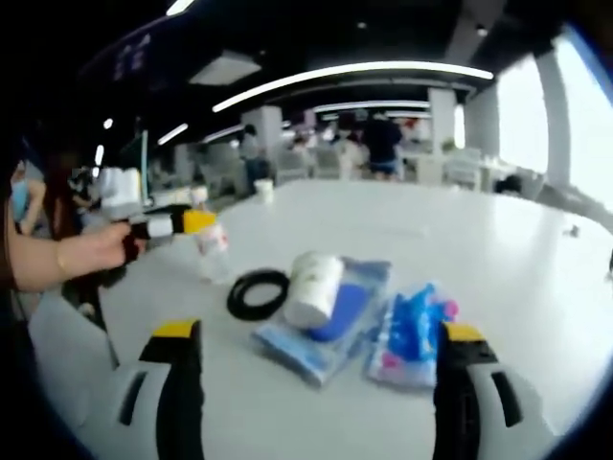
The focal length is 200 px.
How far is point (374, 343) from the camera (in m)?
0.210
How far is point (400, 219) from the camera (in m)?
0.540
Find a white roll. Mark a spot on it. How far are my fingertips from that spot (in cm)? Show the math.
Where the fingertips would meet: at (332, 316), depth ≈ 12.8 cm
White roll: at (316, 272), depth ≈ 23.8 cm
Forward = object depth - fingertip depth = 23.8 - 12.8 = 11.0 cm
Right of the fingertips ≈ -1.0 cm
Down from the fingertips ≈ -1.0 cm
Total distance = √(forward² + right² + down²) = √(11.0² + (-1.0)² + (-1.0)²) = 11.1 cm
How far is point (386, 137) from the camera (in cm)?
212.5
